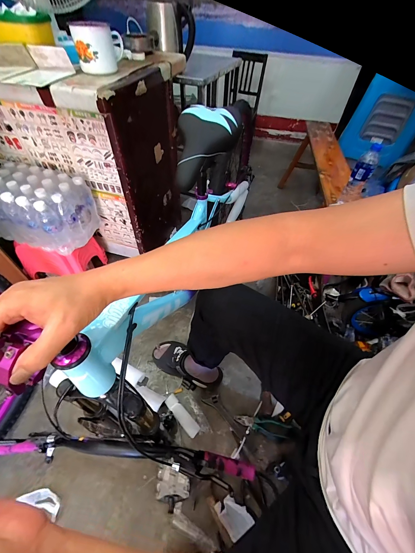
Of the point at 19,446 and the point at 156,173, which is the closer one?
the point at 19,446

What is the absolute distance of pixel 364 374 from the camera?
0.364 m

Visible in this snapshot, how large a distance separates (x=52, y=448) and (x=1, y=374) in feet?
1.914

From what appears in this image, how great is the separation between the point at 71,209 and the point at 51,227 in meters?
0.100

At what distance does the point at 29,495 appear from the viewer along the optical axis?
0.668 metres

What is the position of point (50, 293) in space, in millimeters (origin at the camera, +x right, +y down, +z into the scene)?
(-160, 17, 237)

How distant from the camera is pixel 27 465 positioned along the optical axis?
27.82 inches

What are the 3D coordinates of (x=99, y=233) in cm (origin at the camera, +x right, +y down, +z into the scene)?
(-52.3, -20.9, 113.6)

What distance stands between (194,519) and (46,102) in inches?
45.75

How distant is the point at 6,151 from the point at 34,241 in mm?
390

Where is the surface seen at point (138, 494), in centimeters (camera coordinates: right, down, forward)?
(-19.8, 63.1, 67.5)

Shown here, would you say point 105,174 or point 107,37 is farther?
point 105,174

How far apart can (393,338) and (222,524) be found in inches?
31.75

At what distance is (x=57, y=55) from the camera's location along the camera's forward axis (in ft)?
1.991

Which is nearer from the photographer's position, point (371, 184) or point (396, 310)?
point (396, 310)

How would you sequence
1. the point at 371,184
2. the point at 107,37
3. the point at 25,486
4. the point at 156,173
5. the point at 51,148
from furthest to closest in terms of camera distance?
1. the point at 371,184
2. the point at 156,173
3. the point at 51,148
4. the point at 25,486
5. the point at 107,37

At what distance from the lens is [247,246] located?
289 mm

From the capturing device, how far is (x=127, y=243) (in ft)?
3.747

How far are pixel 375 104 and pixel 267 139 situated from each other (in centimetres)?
120.3

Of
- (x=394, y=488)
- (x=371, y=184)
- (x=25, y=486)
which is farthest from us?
(x=371, y=184)

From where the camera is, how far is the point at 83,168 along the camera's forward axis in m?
0.872

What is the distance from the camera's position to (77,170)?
2.912 ft

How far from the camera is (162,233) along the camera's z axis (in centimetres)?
130.9
